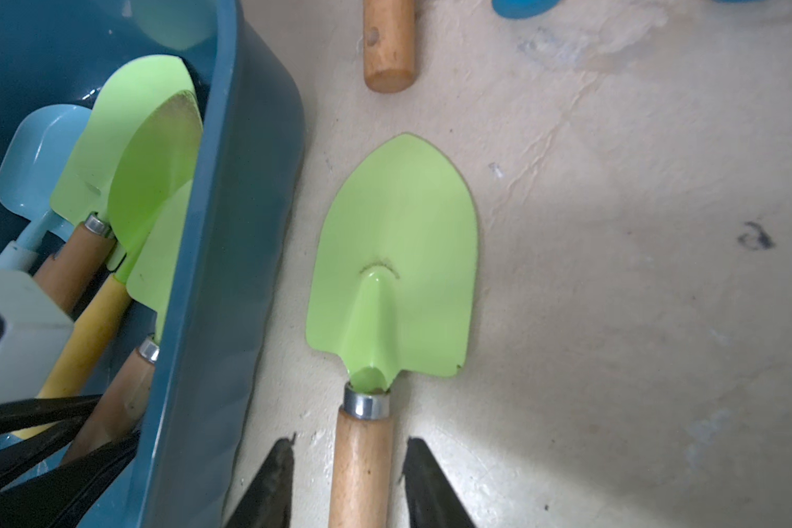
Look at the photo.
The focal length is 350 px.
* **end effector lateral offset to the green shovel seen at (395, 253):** Right: 1.8 cm
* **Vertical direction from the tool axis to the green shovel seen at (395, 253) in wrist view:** Up
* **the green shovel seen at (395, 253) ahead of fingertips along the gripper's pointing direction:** 7.0 cm
